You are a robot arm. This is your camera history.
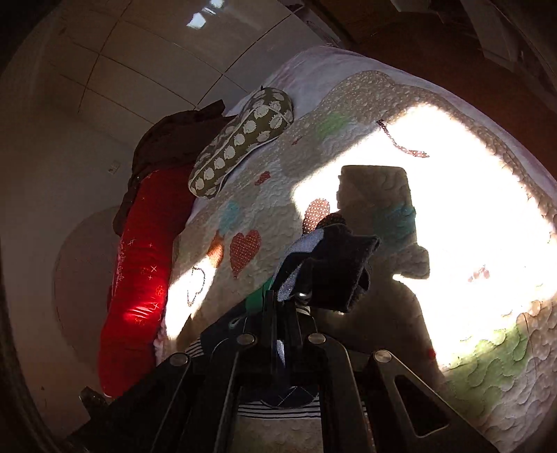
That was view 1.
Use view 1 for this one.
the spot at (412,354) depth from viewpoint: 5.7 inches.
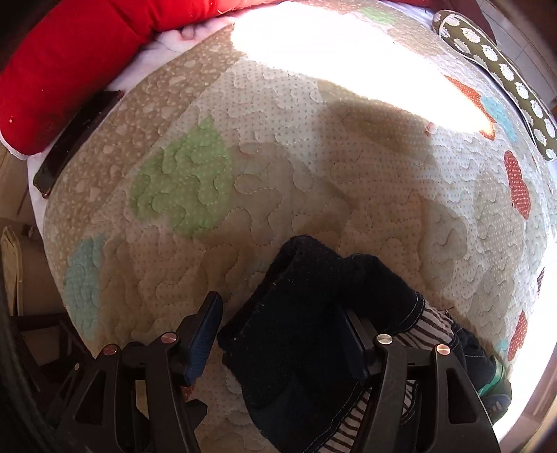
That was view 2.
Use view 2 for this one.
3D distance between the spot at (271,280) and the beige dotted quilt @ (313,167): 2.7 inches.
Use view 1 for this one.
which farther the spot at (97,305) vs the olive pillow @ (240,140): The spot at (97,305).
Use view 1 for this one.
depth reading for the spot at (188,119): 31.2 inches.
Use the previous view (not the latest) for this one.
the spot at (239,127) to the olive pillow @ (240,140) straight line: 1.5 inches.
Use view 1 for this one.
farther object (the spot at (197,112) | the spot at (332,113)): The spot at (197,112).
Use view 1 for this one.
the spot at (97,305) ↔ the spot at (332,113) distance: 68.1 inches.
